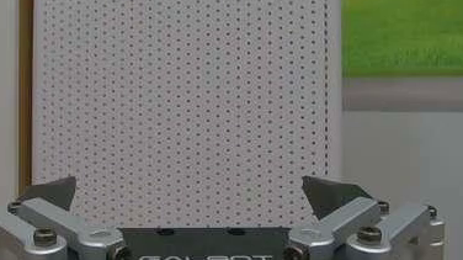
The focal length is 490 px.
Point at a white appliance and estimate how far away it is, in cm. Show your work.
Pixel: (186, 89)
Endpoints: (35, 63), (341, 61)
Span in pixels = sqrt((341 - 35)**2 + (63 - 61)**2) = 306 px
Physical span ~ 51.8 cm
Distance = focal length * physical span / span in pixels = 490 * 51.8 / 306 = 82.9 cm
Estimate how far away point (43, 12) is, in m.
0.869
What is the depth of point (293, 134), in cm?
75.7
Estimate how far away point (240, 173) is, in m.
0.775
